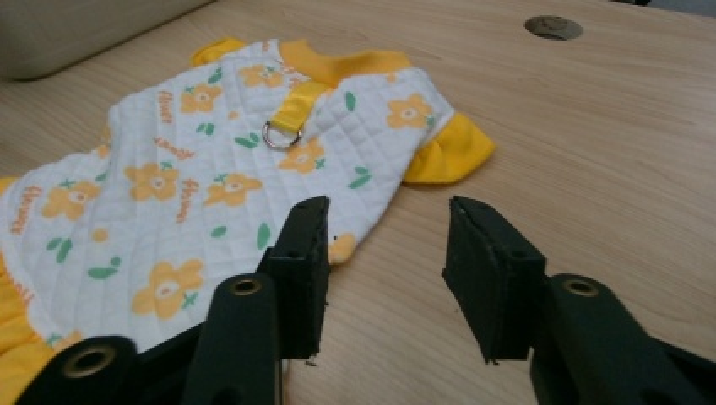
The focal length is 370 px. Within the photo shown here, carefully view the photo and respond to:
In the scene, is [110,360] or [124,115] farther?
[124,115]

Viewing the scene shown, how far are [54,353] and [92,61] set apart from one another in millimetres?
277

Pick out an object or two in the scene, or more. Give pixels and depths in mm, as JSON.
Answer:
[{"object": "dress", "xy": [210, 169], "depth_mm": 207}]

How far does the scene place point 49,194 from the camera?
196mm

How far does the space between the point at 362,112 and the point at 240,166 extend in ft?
0.252

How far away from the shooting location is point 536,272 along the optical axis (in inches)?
2.77

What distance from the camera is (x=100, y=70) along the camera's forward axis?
31.1cm

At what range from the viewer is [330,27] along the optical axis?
34.5 centimetres

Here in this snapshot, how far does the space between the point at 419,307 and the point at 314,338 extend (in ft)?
0.311

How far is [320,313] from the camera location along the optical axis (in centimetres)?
8.2

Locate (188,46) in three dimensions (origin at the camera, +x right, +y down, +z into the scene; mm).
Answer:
(-154, -142, 333)

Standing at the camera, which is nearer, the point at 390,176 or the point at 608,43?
the point at 390,176

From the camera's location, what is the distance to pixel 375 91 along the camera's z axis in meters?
0.223

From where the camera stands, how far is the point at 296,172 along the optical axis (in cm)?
20.6

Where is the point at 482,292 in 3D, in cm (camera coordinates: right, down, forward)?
(2.7, 2.0, 8.0)

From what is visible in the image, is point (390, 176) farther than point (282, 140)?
No

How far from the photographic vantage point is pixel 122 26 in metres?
0.330

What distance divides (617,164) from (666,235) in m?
0.051
